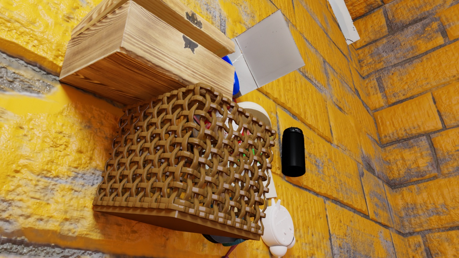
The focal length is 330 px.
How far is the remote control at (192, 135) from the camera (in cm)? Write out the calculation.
Opposite edges: (196, 115), (192, 151)
Physical size parallel to the image plane ≈ 9.3 cm
Size in the image = √((196 − 192)² + (151 − 115)²) = 36 px
Distance = focal length × physical size ÷ size in the image = 330 × 9.3 ÷ 36 = 85.3 cm
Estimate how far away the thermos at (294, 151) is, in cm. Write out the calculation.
Opposite edges: (293, 127), (293, 176)
Physical size parallel to the image plane ≈ 19.2 cm
Size in the image = 176 − 127 = 49 px
Distance = focal length × physical size ÷ size in the image = 330 × 19.2 ÷ 49 = 129.3 cm
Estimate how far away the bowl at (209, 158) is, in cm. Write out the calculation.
Opposite edges: (211, 144), (225, 178)
Physical size parallel to the image plane ≈ 9.8 cm
Size in the image = √((225 − 211)² + (178 − 144)²) = 37 px
Distance = focal length × physical size ÷ size in the image = 330 × 9.8 ÷ 37 = 87.4 cm
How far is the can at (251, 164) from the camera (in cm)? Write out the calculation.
Opposite edges: (253, 148), (232, 185)
Physical size parallel to the image plane ≈ 12.3 cm
Size in the image = √((253 − 232)² + (185 − 148)²) = 43 px
Distance = focal length × physical size ÷ size in the image = 330 × 12.3 ÷ 43 = 94.4 cm
